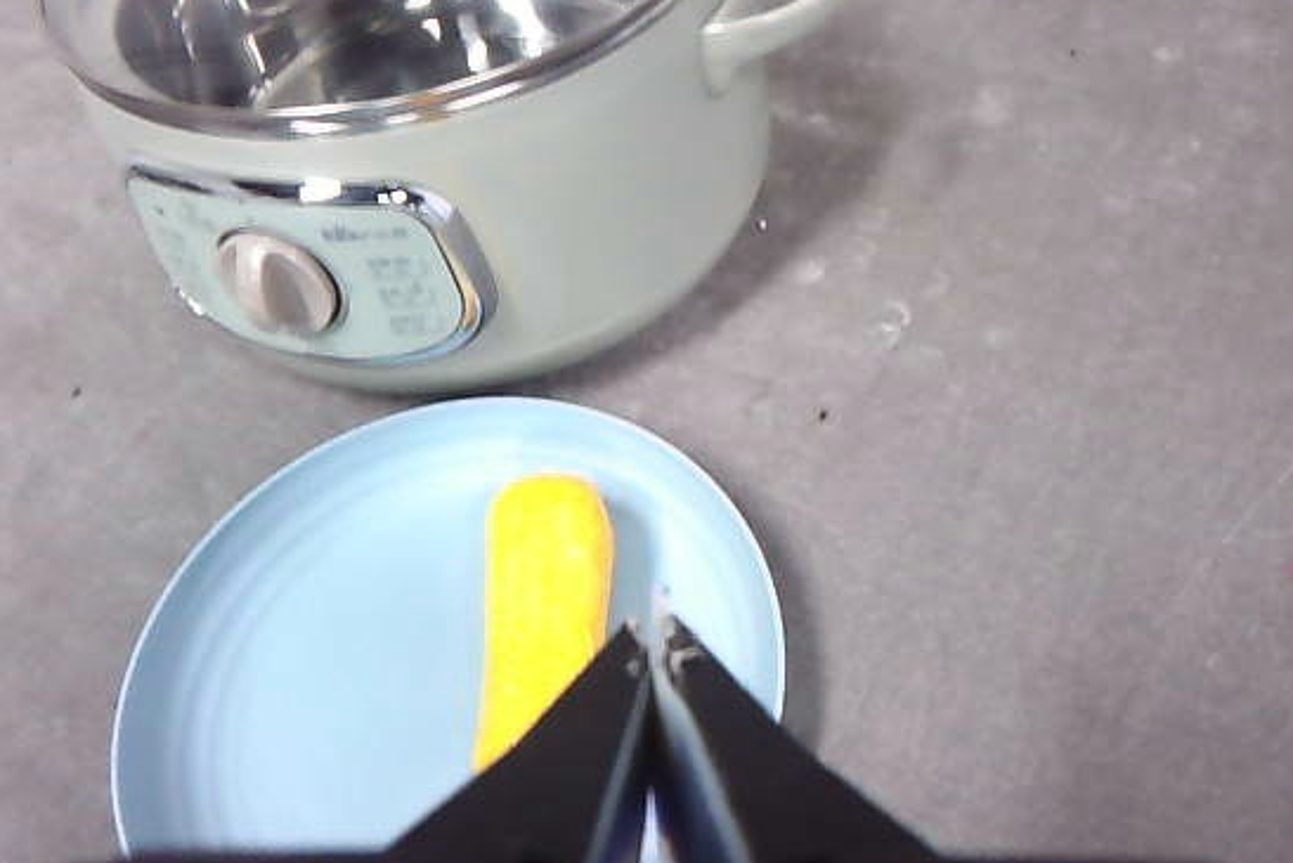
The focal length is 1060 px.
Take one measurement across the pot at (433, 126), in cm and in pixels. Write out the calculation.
Real span ~ 22.2 cm
Opposite edges: (102, 134), (767, 134)
Span in the image = 767 - 102 = 665 px
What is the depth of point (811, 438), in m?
0.380
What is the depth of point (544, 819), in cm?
8.3
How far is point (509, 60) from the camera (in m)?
0.481
